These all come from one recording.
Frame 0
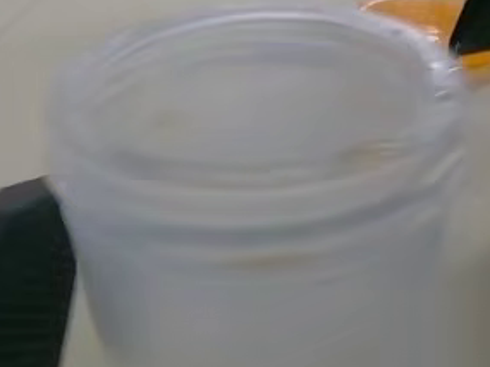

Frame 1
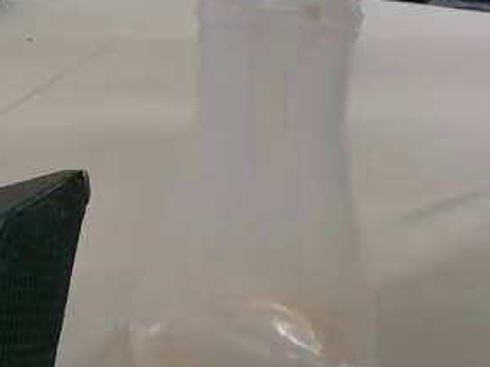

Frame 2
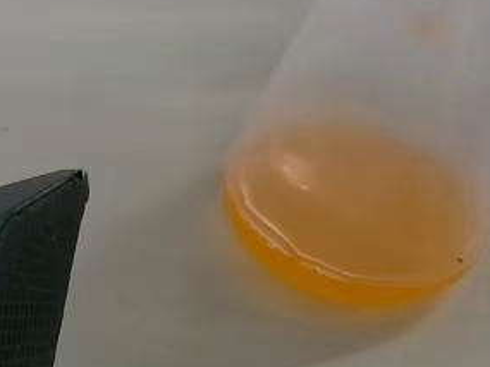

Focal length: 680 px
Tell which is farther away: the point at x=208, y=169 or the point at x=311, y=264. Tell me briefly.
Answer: The point at x=208, y=169, I'd say.
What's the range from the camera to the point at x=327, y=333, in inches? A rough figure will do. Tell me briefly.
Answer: Around 7 inches.
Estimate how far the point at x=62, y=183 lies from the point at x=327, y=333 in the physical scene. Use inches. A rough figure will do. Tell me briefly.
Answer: Close to 4 inches.
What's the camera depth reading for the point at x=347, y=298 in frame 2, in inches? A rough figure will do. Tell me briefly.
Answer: About 8 inches from the camera.
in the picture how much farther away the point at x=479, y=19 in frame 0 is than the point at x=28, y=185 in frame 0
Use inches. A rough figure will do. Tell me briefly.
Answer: 6 inches behind.
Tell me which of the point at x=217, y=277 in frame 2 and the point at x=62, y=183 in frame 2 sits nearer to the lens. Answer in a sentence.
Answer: It's the point at x=62, y=183 in frame 2.
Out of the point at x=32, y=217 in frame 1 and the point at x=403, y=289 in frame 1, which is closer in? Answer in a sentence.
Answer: The point at x=32, y=217 in frame 1 sits closer.
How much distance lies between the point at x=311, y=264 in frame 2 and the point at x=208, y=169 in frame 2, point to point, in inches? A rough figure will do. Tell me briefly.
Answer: 2 inches or so.
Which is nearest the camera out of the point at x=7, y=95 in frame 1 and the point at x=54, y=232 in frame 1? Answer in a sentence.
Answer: The point at x=54, y=232 in frame 1 is in front.
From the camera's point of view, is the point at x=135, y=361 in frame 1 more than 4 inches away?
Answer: Yes.
